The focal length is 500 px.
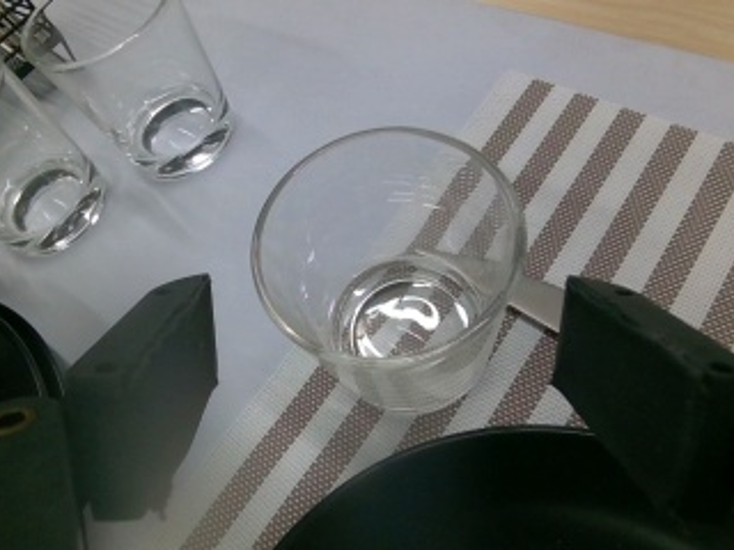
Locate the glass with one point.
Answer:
(388, 264)

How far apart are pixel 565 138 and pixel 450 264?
8.8 cm

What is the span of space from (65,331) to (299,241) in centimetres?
15.6

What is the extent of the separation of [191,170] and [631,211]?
0.719 feet

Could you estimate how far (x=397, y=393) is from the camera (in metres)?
0.160

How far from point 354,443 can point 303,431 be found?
2.1 cm

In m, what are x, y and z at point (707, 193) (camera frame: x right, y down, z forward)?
(0.143, -0.034, 0.214)

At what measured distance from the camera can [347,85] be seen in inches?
11.13

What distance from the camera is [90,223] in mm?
268

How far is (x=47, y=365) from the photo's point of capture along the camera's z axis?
194 mm

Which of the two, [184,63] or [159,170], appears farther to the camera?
[159,170]

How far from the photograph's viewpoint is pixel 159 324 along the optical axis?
0.076 metres

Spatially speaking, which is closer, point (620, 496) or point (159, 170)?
point (620, 496)

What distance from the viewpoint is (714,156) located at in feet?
0.728

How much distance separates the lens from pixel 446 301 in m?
0.210

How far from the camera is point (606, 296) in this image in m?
0.088

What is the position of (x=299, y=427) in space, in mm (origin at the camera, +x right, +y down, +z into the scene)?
(-27, 61, 198)

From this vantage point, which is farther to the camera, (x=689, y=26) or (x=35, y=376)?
(x=689, y=26)
